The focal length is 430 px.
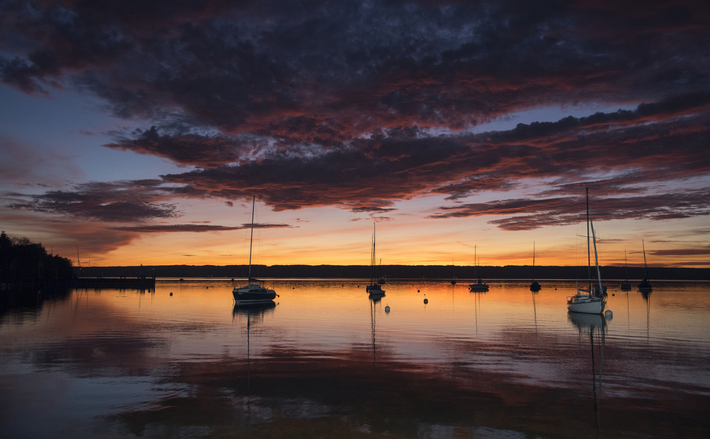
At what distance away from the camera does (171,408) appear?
15.4 meters

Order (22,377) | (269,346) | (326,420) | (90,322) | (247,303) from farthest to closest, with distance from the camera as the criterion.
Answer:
1. (247,303)
2. (90,322)
3. (269,346)
4. (22,377)
5. (326,420)

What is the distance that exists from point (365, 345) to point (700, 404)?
1924cm

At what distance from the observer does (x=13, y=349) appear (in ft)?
87.2

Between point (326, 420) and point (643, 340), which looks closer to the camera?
point (326, 420)

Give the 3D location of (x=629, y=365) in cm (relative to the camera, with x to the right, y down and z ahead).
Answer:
(1555, 826, 2422)

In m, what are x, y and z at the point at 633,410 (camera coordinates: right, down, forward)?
(10.20, 7.01, 15.66)

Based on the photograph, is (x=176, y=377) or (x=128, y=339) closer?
(x=176, y=377)

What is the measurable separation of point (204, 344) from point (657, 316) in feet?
182

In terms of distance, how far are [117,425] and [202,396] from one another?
361 cm

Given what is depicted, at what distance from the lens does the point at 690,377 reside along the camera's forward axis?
21312 millimetres

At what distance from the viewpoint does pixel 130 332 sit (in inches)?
1442

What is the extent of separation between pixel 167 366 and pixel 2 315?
37.6m

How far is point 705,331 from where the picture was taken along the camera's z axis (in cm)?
3897

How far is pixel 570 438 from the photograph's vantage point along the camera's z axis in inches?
510

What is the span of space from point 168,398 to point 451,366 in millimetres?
14328

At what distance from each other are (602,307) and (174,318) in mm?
53620

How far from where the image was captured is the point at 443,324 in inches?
1766

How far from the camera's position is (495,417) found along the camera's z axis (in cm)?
1479

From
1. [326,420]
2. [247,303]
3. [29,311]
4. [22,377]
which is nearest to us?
[326,420]

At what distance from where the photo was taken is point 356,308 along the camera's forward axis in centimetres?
6638

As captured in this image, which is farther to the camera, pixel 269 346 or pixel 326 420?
pixel 269 346

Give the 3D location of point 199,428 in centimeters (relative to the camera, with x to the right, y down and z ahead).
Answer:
(-490, 658, 1344)
